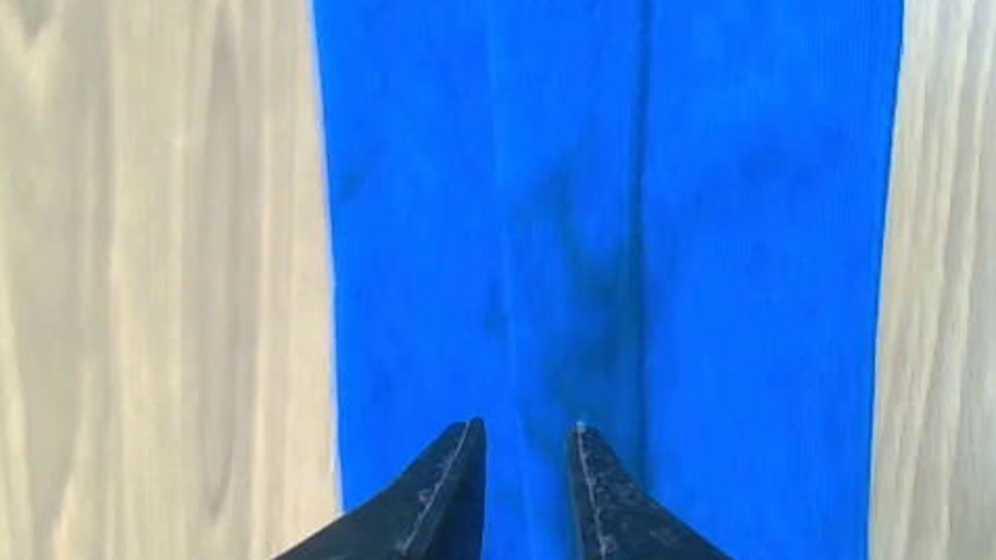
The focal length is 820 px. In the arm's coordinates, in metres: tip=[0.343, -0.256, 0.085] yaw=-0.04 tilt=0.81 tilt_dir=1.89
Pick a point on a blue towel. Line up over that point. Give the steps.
Blue towel: at (612, 55)
Spot straight below the gripper: (617, 380)
Gap right in the image ≈ 0.000 m
Gap up in the image ≈ 0.078 m
Image right, in the arm's axes = (cos(yaw), sin(yaw)) = (cos(-0.04), sin(-0.04)) = (0.999, -0.040)
Image up, in the arm's axes = (-sin(yaw), cos(yaw)) = (0.040, 0.999)
Move = gap right × image right + gap up × image up = 0.000 × (0.999, -0.040) + 0.078 × (0.040, 0.999) = (0.003, 0.078) m
Goal = tip + move = (0.343, -0.256) + (0.003, 0.078) = (0.346, -0.178) m
Length of the move = √(0.003² + 0.078²) = 0.078 m
Lined up before the move (within 0.02 m)? 0.078 ≥ 0.02, so no
